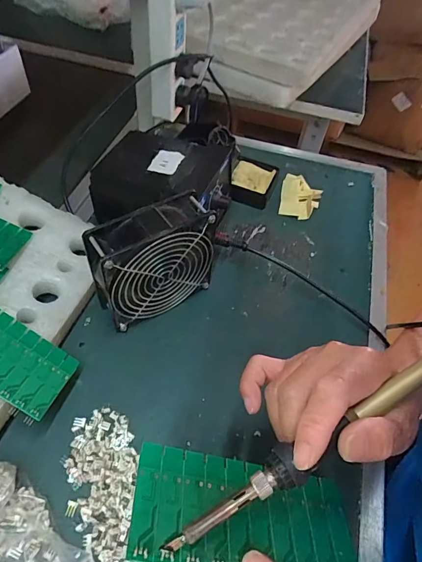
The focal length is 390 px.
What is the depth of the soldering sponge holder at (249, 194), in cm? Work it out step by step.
Edge pixels: (258, 161), (245, 205)
Physical span: about 6.6 cm
Span in the image = sqrt((258 - 245)^2 + (205 - 161)^2) = 46 px
Distance from the camera = focal length * physical span / span in the image = 390 * 6.6 / 46 = 56.0 cm
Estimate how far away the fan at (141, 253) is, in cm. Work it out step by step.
Edge pixels: (89, 267), (215, 217)
Physical span: about 13.7 cm
Span in the image = sqrt((215 - 89)^2 + (267 - 217)^2) = 136 px
Distance from the camera = focal length * physical span / span in the image = 390 * 13.7 / 136 = 39.3 cm
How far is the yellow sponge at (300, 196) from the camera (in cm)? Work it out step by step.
Edge pixels: (302, 175), (290, 217)
Physical span: about 6.1 cm
Span in the image = sqrt((302 - 290)^2 + (217 - 175)^2) = 44 px
Distance from the camera = focal length * physical span / span in the image = 390 * 6.1 / 44 = 54.1 cm
